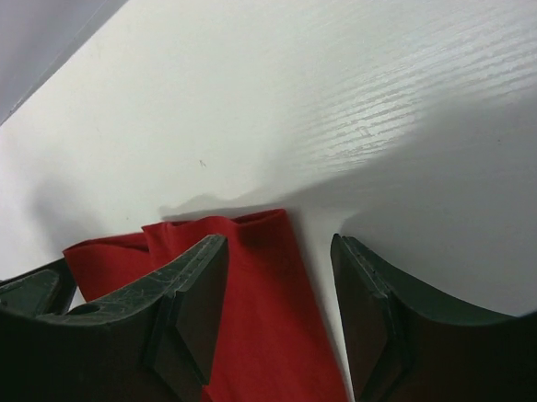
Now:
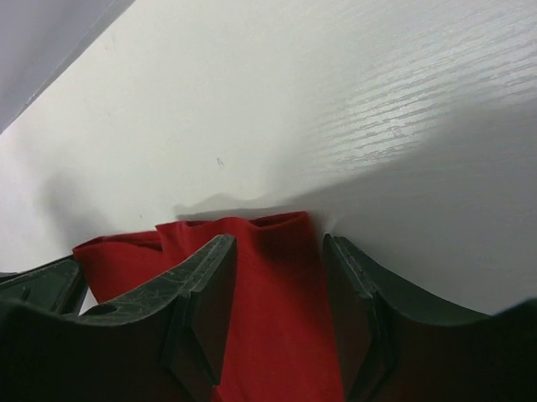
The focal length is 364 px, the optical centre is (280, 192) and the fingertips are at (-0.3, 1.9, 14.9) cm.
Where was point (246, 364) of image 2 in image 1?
[232, 359]
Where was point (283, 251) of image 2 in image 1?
[263, 247]
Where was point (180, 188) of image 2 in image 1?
[166, 189]
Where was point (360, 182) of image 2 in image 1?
[333, 180]
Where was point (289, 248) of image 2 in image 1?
[269, 244]
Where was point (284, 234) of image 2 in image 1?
[264, 230]
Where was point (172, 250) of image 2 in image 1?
[158, 251]
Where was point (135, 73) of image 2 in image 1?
[120, 78]
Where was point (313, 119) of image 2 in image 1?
[288, 121]
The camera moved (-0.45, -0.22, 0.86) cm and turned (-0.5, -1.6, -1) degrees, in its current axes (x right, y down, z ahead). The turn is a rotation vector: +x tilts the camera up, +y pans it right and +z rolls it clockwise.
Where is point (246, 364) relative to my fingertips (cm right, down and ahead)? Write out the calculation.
Match in image 1: (232, 359)
Lens distortion: small, but the parallax is too slight for a reliable depth
Depth ≈ 20.3 cm
Right of the camera = (x - centre x) × depth / focal length = (246 - 280) × 20.3 / 364 = -1.9 cm
Down from the camera = (y - centre y) × depth / focal length = (364 - 192) × 20.3 / 364 = 9.6 cm
Offset = (right, down, depth) - fingertips = (-1.9, 9.6, 20.3) - (-0.3, 1.9, 14.9) = (-1.6, 7.7, 5.4) cm
Between the fingers? no
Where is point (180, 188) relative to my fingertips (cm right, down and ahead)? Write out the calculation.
Match in image 1: (166, 189)
Lens distortion: small
Without the rotation = (166, 189) rotated by (0.5, 1.6, 1) degrees = (177, 184)
Disparity in y = 184 - 188 = -4 px, too small to triangulate
Depth ≈ 20.3 cm
Right of the camera = (x - centre x) × depth / focal length = (180 - 280) × 20.3 / 364 = -5.6 cm
Down from the camera = (y - centre y) × depth / focal length = (188 - 192) × 20.3 / 364 = -0.2 cm
Offset = (right, down, depth) - fingertips = (-5.6, -0.2, 20.3) - (-0.3, 1.9, 14.9) = (-5.3, -2.1, 5.4) cm
Between the fingers? no
